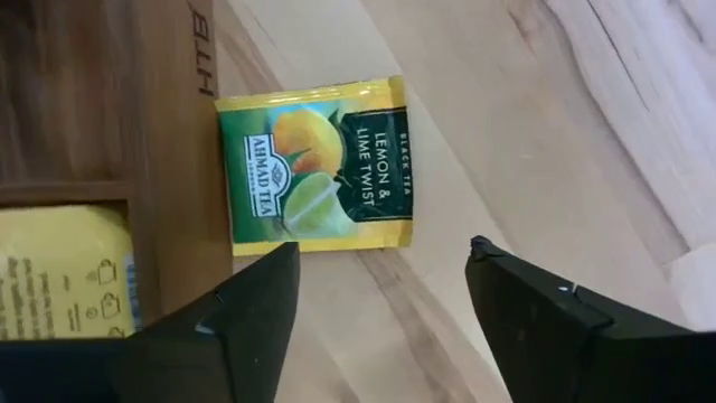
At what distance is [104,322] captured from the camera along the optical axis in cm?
10.8

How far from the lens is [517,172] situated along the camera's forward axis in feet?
0.467

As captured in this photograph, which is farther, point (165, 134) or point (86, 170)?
point (86, 170)

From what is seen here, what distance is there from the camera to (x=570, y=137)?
0.139 m

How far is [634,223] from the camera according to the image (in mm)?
140

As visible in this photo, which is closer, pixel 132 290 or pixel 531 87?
pixel 132 290

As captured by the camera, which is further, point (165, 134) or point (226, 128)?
point (226, 128)

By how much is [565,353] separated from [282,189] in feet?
0.369

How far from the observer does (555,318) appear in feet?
0.225

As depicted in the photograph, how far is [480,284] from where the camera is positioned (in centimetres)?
9.7

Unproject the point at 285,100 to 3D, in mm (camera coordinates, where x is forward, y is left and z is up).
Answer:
(146, 28, 39)

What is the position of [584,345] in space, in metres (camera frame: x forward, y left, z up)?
(0.062, -0.039, -0.025)

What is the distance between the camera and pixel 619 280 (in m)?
0.143

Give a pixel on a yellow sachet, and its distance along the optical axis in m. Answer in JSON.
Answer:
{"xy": [56, 269], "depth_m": 0.098}

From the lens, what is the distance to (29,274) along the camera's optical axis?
0.305ft

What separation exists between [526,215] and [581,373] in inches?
3.52

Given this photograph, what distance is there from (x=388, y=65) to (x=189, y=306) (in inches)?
4.47

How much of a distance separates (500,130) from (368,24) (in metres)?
0.066

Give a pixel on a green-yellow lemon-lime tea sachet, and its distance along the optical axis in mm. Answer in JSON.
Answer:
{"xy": [313, 168], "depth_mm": 147}
